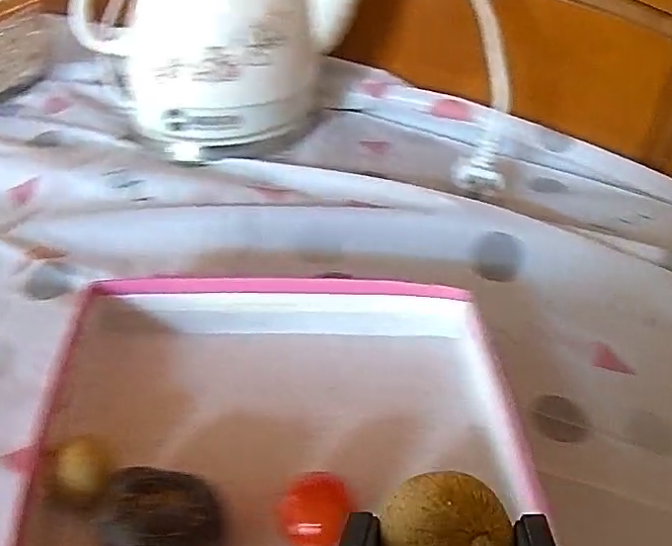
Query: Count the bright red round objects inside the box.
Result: Just one
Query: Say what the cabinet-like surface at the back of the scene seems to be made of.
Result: Wood
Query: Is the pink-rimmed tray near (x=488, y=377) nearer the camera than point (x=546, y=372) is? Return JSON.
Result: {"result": true}
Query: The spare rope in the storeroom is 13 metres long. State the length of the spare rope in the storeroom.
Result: The spare rope is 13 metres long.
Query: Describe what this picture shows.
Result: A gripper holds a round brown object over a pink-edged white box containing a few small roundish items, on a patterned cloth with a white kettle-like vessel behind.
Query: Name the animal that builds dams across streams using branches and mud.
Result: The beaver
